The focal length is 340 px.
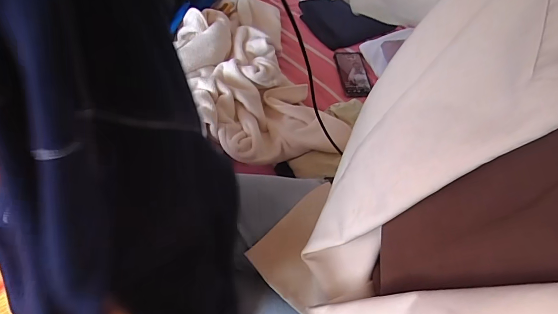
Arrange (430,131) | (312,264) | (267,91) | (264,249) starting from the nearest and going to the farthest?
1. (430,131)
2. (312,264)
3. (264,249)
4. (267,91)

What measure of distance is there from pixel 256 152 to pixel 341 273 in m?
0.359

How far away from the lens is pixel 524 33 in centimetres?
19.1

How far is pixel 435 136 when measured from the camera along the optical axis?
234 millimetres

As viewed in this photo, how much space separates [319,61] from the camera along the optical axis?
3.115 ft

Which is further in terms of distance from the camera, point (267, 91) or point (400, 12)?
point (267, 91)

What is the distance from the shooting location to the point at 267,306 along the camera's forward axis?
48.1cm

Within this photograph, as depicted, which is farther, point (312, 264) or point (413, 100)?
point (312, 264)

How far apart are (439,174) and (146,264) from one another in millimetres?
281

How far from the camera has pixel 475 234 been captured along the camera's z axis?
20.9 cm

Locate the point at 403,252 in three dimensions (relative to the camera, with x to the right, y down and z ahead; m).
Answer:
(0.097, 0.075, 0.270)

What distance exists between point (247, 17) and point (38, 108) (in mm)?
924

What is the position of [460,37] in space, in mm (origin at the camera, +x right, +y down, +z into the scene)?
(119, -79, 227)

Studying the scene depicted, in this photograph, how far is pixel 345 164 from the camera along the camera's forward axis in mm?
332

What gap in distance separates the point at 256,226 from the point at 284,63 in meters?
0.607

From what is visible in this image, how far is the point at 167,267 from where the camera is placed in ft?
1.185

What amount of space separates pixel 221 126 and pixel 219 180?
0.278 m

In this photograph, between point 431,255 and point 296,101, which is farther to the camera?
point 296,101

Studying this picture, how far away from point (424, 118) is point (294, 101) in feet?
1.932

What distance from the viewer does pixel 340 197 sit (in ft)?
1.106

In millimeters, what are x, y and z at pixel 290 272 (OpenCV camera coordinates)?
(15, 153, 458)

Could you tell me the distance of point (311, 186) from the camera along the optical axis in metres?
0.546

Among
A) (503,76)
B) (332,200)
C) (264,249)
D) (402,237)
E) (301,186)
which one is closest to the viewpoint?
(503,76)
